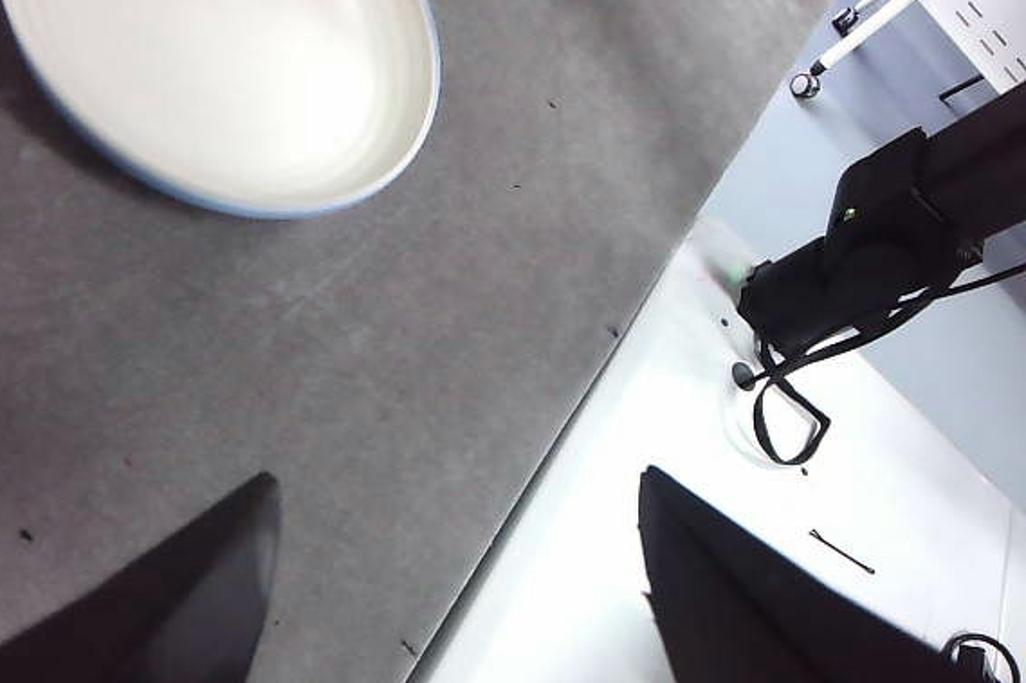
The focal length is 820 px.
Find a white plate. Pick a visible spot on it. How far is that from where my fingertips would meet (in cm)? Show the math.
Where the fingertips would meet: at (469, 493), depth ≈ 12.3 cm
White plate: at (238, 44), depth ≈ 42.7 cm
Forward = object depth - fingertip depth = 42.7 - 12.3 = 30.4 cm
Right of the fingertips ≈ -11.7 cm
Down from the fingertips ≈ -16.1 cm
Distance = √(forward² + right² + down²) = √(30.4² + (-11.7)² + (-16.1)²) = 36.3 cm
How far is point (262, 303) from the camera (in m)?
0.379
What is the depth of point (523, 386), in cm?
43.7
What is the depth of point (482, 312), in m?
0.444
